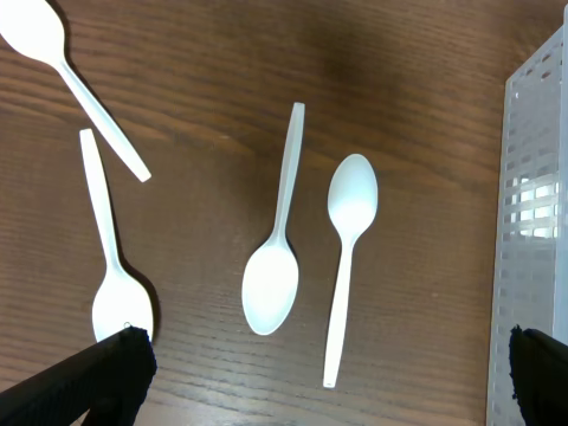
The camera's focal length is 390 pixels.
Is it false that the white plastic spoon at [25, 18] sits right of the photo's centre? Yes
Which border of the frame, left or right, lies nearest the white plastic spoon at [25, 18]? Left
